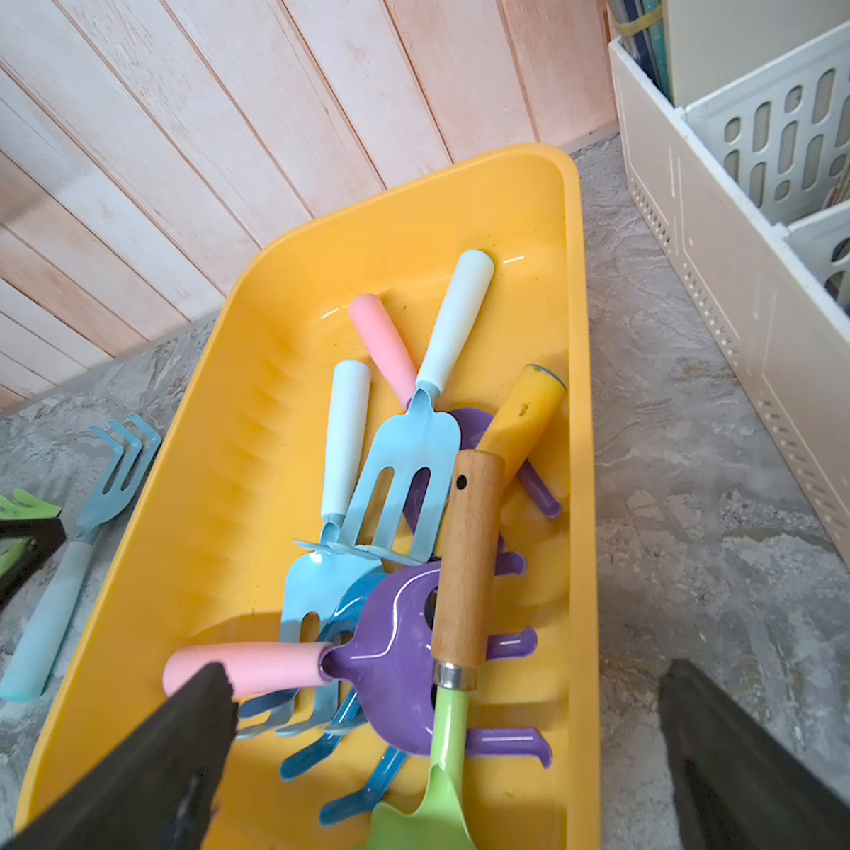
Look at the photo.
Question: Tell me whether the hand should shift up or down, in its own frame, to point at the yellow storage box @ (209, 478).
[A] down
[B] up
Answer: A

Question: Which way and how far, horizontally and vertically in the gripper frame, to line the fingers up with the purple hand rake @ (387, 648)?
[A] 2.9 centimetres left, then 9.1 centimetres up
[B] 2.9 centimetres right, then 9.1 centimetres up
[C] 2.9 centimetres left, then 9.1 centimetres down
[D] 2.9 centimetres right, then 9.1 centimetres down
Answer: C

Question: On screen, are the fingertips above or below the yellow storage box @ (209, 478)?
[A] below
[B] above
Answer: A

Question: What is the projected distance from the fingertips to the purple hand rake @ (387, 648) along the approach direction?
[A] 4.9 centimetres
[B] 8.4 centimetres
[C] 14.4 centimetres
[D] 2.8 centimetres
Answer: B

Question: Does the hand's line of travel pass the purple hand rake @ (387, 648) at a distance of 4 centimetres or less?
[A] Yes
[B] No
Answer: B

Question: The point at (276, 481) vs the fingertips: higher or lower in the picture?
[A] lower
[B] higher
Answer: B

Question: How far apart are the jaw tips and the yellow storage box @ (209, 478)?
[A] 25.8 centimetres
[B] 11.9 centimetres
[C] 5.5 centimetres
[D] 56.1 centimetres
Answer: A

